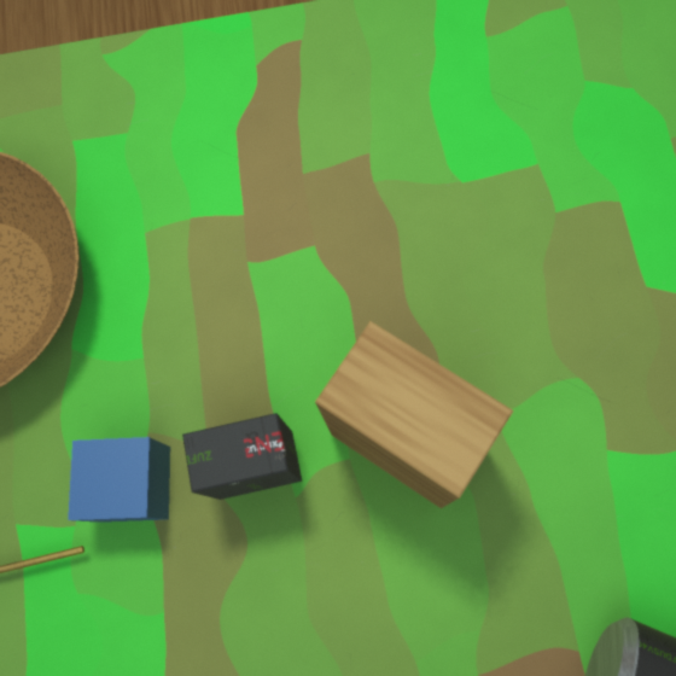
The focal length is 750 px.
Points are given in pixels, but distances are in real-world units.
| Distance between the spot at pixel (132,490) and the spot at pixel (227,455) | 5.7 cm |
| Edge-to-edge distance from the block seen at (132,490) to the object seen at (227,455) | 2.2 cm |
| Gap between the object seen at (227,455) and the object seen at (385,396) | 2.0 cm |
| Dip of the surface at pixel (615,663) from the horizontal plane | 89° |
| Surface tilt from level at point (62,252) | 50° |
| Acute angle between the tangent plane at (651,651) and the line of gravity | 50° |
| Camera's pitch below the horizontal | 74° |
